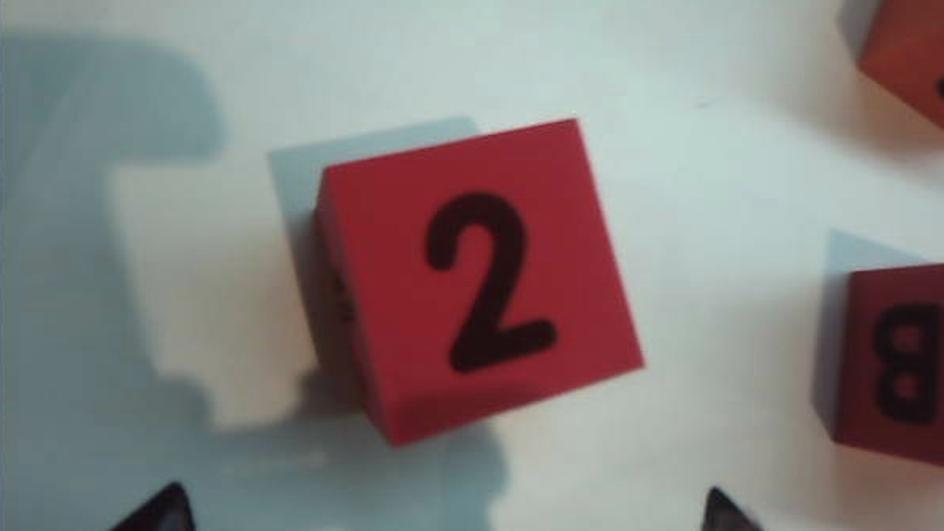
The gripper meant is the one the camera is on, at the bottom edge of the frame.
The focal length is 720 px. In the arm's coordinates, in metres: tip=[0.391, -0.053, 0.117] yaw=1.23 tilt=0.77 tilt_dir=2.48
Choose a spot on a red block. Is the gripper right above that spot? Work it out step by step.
Red block: at (471, 251)
Where the gripper would land: (372, 453)
Error right in the image ≈ 0.009 m
Error up in the image ≈ 0.040 m
Image right, in the arm's axes = (cos(yaw), sin(yaw)) = (cos(1.23), sin(1.23)) = (0.334, 0.942)
Image up, in the arm's axes = (-sin(yaw), cos(yaw)) = (-0.942, 0.334)
Move = error right × image right + error up × image up = 0.009 × (0.334, 0.942) + 0.040 × (-0.942, 0.334) = (-0.035, 0.022) m
Goal = tip + move = (0.391, -0.053) + (-0.035, 0.022) = (0.356, -0.031) m
Length of the move = √((-0.035)² + 0.022²) = 0.041 m
Lined up (within 0.02 m)? 0.041 ≥ 0.02, so no
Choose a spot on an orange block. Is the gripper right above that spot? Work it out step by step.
Orange block: at (935, 48)
Where the gripper would land: (372, 453)
Error right in the image ≈ 0.147 m
Error up in the image ≈ 0.114 m
Image right, in the arm's axes = (cos(yaw), sin(yaw)) = (cos(1.23), sin(1.23)) = (0.334, 0.942)
Image up, in the arm's axes = (-sin(yaw), cos(yaw)) = (-0.942, 0.334)
Move = error right × image right + error up × image up = 0.147 × (0.334, 0.942) + 0.114 × (-0.942, 0.334) = (-0.058, 0.177) m
Goal = tip + move = (0.391, -0.053) + (-0.058, 0.177) = (0.333, 0.124) m
Length of the move = √((-0.058)² + 0.177²) = 0.186 m
Lined up (within 0.02 m)? 0.186 ≥ 0.02, so no
